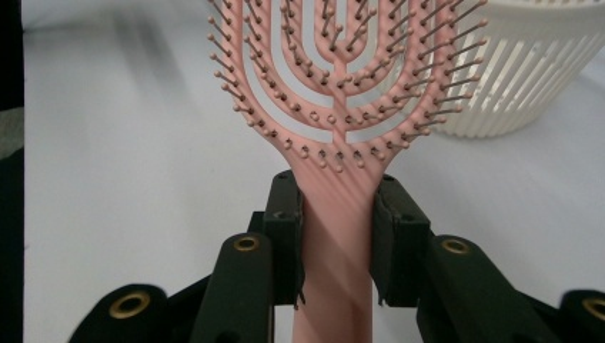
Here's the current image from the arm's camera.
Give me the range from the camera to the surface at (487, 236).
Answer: 0.185 m from the camera.
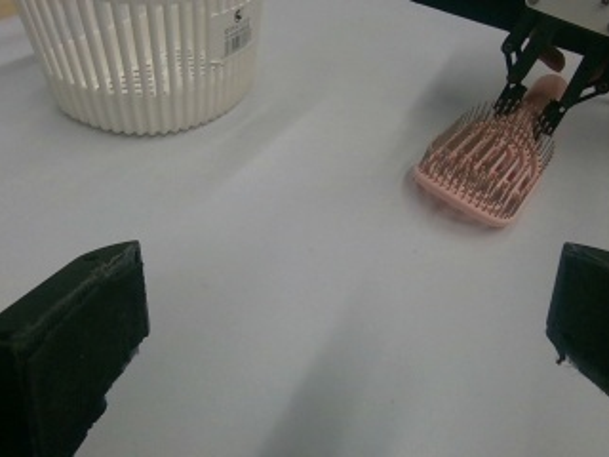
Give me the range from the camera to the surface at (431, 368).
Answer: 0.189 m from the camera.
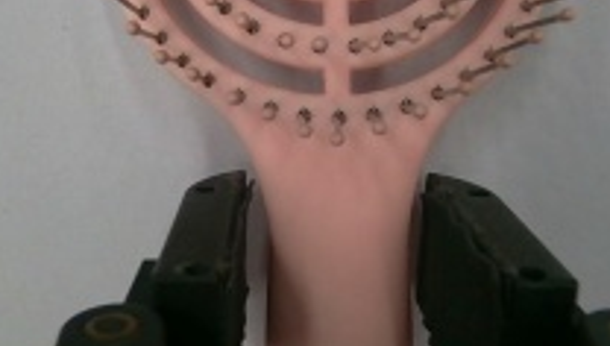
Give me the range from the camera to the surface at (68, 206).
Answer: 0.111 m from the camera.
